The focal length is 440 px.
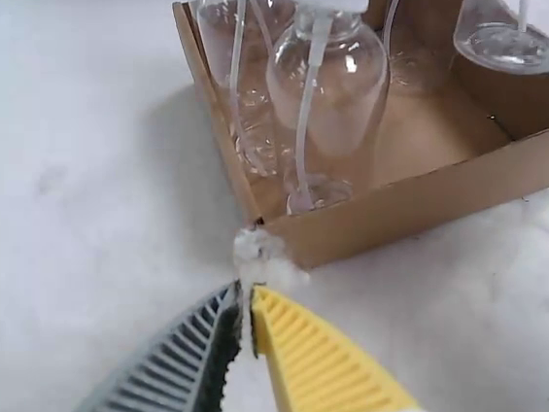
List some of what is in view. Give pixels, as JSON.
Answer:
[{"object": "small white scrap", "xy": [258, 251]}]

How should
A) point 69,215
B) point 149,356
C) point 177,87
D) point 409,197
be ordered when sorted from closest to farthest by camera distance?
point 149,356 → point 409,197 → point 69,215 → point 177,87

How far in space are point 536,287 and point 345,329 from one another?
0.084 m

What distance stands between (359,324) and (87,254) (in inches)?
5.24

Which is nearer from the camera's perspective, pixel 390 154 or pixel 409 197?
pixel 409 197

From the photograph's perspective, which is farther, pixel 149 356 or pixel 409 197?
pixel 409 197

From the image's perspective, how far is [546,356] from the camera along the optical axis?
0.561ft

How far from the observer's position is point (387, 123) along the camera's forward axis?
24.9cm

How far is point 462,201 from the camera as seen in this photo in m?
0.198

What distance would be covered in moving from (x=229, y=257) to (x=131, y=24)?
0.728 feet

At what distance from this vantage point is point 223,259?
207 mm

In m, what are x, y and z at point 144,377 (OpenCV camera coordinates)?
(-0.026, 0.034, 0.088)

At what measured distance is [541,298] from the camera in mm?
185

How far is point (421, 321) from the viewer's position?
183 mm

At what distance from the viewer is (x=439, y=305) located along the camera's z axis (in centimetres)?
18.6

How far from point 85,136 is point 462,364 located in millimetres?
233

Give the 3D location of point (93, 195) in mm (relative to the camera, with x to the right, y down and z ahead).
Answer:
(-97, -5, 237)

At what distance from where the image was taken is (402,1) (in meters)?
0.280
